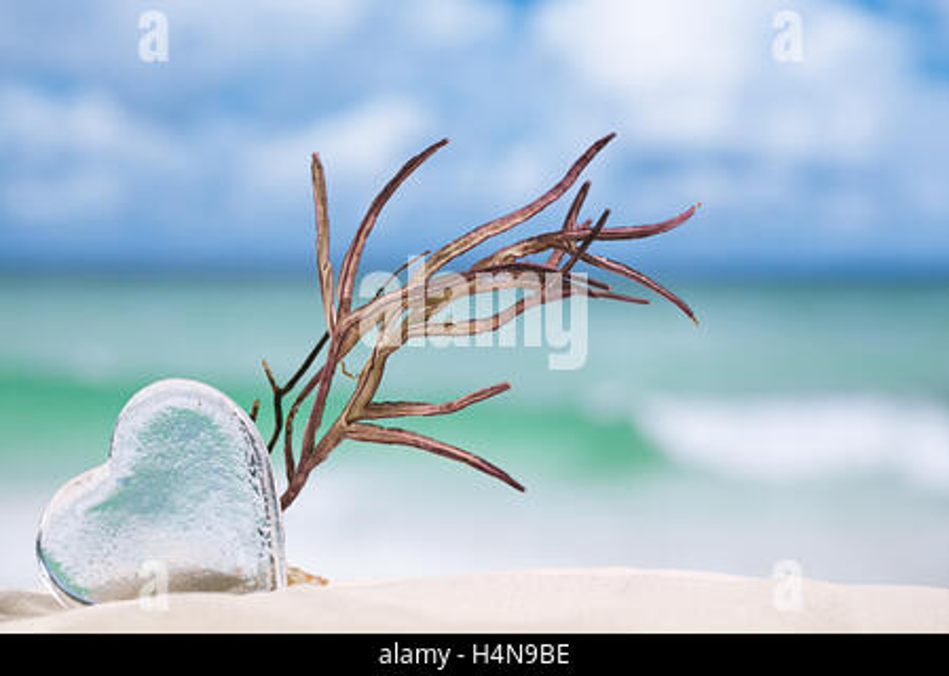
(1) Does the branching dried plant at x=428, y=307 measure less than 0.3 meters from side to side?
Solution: yes
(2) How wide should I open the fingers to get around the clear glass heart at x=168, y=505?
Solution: about 0.068 meters
